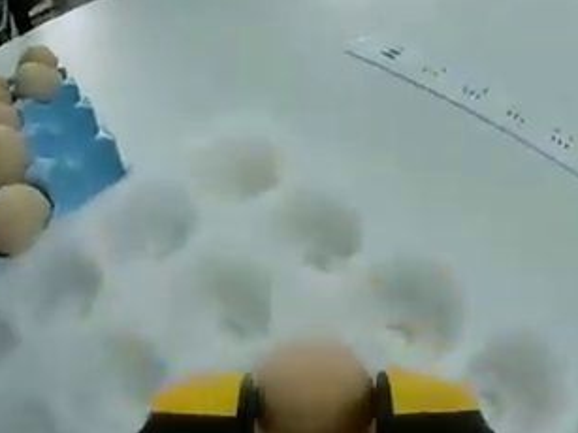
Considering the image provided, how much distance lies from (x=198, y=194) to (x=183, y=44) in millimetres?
250

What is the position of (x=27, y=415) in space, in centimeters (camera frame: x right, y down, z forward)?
(-10.5, 8.0, 11.8)

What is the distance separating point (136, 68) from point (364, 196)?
0.269 metres

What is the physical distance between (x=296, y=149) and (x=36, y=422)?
179mm

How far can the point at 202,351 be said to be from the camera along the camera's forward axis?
13.8cm

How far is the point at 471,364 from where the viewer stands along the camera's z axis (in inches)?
5.14

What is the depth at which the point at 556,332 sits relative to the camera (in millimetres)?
156

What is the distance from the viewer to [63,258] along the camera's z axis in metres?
0.163

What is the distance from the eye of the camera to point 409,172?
0.759 ft

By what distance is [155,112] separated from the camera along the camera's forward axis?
0.286 meters

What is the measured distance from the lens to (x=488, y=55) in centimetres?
33.3

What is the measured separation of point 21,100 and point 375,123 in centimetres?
27.3

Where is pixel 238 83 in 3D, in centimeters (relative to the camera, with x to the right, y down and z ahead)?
(-4.2, -10.6, 30.6)

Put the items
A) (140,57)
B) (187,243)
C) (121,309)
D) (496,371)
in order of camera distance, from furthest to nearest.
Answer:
(140,57), (187,243), (121,309), (496,371)

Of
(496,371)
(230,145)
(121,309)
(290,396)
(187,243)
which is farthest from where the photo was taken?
(230,145)

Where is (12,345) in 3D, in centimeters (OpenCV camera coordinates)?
(-12.1, 5.8, 13.6)

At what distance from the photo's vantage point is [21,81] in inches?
9.90

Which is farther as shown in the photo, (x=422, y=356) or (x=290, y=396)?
(x=422, y=356)

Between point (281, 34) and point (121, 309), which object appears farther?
point (281, 34)

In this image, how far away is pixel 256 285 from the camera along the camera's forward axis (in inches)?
6.11

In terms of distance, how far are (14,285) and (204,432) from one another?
0.449 feet

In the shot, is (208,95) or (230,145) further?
(208,95)

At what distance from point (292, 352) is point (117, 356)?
7.1 centimetres
